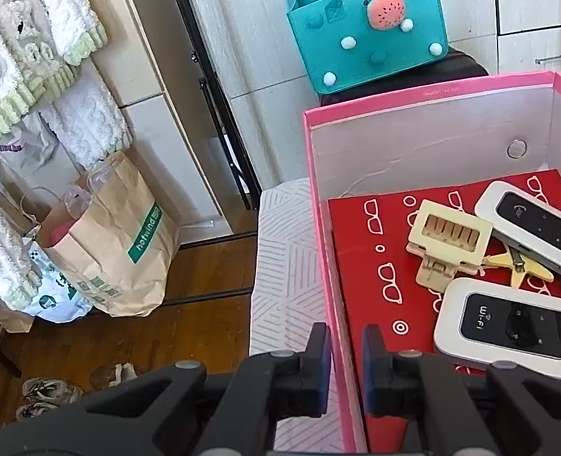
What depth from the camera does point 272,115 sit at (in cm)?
105.8

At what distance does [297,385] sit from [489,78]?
28.6cm

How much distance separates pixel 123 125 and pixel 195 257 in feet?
1.65

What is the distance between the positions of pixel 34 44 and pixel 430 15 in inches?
31.59

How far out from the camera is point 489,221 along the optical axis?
0.903 feet

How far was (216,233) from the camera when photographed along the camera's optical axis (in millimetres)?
1402

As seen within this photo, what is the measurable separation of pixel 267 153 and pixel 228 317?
0.46 m

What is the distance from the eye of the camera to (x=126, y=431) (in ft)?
0.21

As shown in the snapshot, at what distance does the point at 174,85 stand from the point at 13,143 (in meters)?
0.50

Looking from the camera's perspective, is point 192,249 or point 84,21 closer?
point 84,21

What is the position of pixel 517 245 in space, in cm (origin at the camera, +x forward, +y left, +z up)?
(26.7, -16.1, -1.2)

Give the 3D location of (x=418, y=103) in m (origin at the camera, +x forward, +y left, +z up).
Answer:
(0.304, -0.101, 0.093)

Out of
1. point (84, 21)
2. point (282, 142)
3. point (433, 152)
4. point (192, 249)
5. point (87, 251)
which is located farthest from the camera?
point (192, 249)

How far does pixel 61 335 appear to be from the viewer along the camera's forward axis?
1.32 m

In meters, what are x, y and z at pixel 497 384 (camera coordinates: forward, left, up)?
(0.079, -0.044, -0.033)

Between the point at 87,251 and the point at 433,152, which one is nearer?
the point at 433,152

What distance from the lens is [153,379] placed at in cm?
8.5

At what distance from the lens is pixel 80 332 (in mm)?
1312

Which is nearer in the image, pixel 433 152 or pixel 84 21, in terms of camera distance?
pixel 433 152

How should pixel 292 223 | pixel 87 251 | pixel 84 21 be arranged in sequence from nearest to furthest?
pixel 292 223, pixel 84 21, pixel 87 251

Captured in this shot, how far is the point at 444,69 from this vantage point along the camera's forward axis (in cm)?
82.9

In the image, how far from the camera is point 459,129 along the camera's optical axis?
31.4 centimetres

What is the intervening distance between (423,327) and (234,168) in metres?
1.16
